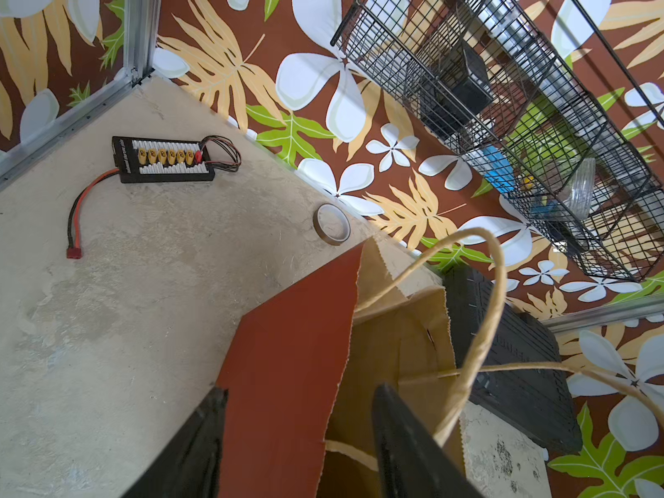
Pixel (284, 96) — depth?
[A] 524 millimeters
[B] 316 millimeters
A
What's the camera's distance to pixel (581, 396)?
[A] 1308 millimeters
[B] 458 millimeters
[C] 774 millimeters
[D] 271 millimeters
C
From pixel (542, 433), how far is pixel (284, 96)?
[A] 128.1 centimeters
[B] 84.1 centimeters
B
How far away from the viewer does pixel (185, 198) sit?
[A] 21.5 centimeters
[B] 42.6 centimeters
B
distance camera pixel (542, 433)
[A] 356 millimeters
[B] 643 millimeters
B
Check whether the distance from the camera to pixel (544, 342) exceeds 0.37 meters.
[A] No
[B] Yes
B
